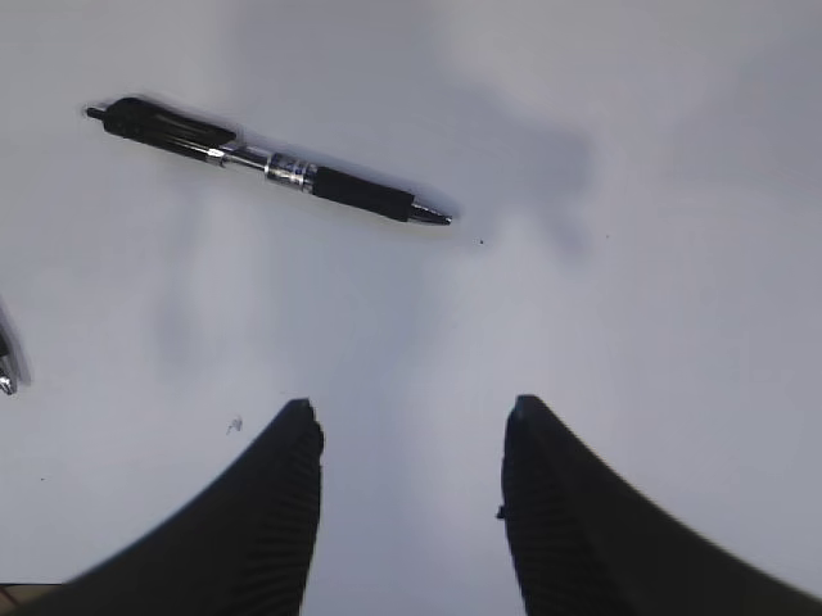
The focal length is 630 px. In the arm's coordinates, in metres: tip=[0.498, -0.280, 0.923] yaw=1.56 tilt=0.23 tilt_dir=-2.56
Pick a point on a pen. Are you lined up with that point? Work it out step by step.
Pen: pixel (132, 118)
Where the gripper would land: (443, 270)
Error right in the image ≈ -0.120 m
Error up in the image ≈ 0.057 m
Image right, in the arm's axes = (cos(yaw), sin(yaw)) = (cos(1.56), sin(1.56)) = (0.011, 1.000)
Image up, in the arm's axes = (-sin(yaw), cos(yaw)) = (-1.000, 0.011)
Move = error right × image right + error up × image up = -0.120 × (0.011, 1.000) + 0.057 × (-1.000, 0.011) = (-0.058, -0.119) m
Goal = tip + move = (0.498, -0.280) + (-0.058, -0.119) = (0.440, -0.399) m
Distance to move = √((-0.058)² + (-0.119)²) = 0.132 m
Lined up (within 0.02 m)? 0.132 ≥ 0.02, so no
